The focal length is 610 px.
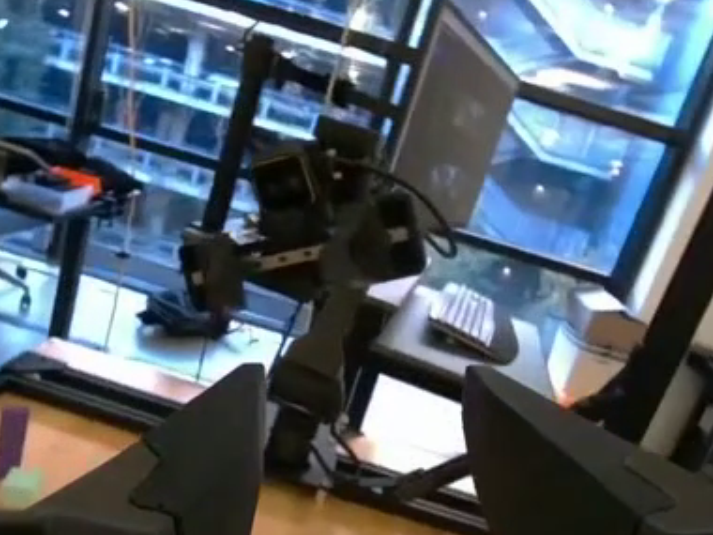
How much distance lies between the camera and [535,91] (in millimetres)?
3442

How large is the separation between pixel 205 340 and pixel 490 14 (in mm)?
2304

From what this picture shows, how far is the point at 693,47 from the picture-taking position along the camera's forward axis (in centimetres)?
338.8

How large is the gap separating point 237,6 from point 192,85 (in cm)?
49.2

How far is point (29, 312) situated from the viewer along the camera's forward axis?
2.888m

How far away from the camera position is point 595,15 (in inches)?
132.18

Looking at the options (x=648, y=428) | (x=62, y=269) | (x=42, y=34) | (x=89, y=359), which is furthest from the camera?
(x=42, y=34)

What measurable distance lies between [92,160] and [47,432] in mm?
1861

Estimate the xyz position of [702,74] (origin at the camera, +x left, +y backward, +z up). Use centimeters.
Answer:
(-183.0, -338.8, 102.5)

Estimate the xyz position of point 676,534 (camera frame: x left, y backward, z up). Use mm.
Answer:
(-27, -53, -23)

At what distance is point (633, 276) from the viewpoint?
3544 mm

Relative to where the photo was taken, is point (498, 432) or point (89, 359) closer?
point (498, 432)

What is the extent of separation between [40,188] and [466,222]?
134.0 cm

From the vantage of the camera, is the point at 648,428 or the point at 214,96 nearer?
the point at 648,428

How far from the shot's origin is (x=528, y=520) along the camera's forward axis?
80 mm

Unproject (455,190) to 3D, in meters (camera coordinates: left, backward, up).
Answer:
(-0.207, -1.326, 0.164)

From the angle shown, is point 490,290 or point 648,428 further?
point 490,290

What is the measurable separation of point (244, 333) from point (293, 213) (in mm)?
2855

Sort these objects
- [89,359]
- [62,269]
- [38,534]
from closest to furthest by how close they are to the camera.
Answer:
[38,534] < [89,359] < [62,269]

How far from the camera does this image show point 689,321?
679mm

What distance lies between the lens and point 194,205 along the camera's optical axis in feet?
11.400

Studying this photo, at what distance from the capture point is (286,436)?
28.45 inches

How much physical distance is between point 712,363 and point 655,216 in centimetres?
83.9
